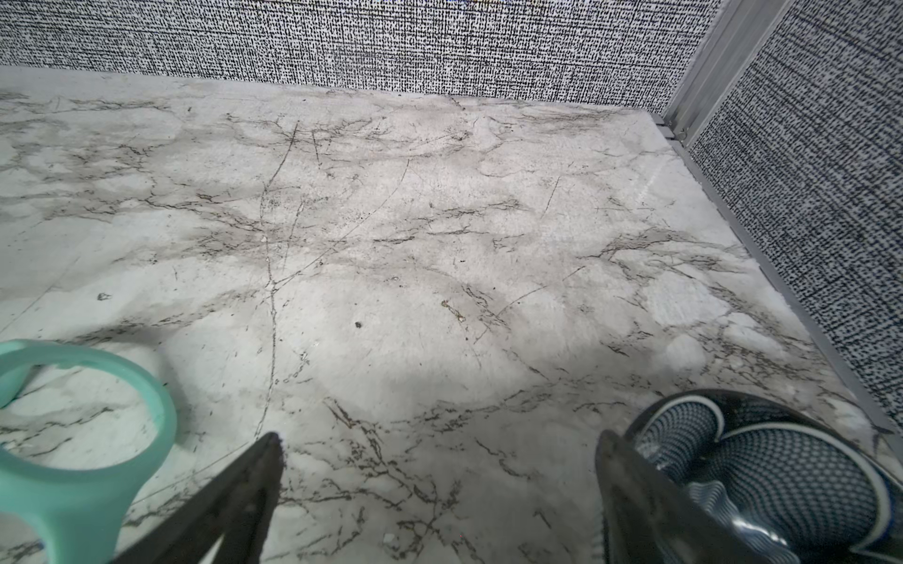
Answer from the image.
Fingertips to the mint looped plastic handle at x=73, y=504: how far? 0.122 m
